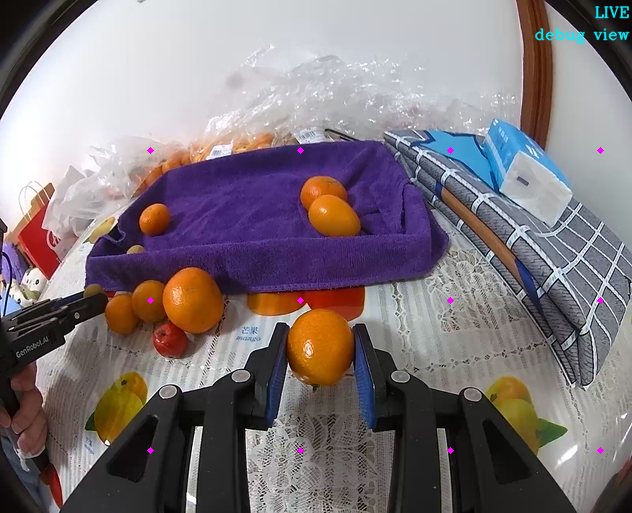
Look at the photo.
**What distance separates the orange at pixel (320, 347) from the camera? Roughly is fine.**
The depth is 9 centimetres.

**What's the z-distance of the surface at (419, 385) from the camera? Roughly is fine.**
It's roughly 7 centimetres from the lens.

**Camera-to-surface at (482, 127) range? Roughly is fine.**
I'd estimate 32 centimetres.

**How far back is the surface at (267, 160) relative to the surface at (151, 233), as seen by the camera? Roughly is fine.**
Roughly 7 centimetres farther from the camera.

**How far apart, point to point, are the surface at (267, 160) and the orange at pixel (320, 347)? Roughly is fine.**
Best guess: 28 centimetres.

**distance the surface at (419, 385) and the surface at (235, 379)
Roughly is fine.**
They're about 6 centimetres apart.

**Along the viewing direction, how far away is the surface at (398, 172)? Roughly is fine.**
Its depth is about 21 centimetres.

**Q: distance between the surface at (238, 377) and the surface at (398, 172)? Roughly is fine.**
They're about 21 centimetres apart.

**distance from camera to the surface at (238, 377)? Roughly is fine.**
The surface at (238, 377) sits about 8 centimetres away.

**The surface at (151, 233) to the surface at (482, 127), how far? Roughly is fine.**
That's roughly 55 centimetres.

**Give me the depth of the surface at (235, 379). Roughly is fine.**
Estimated at 7 centimetres.

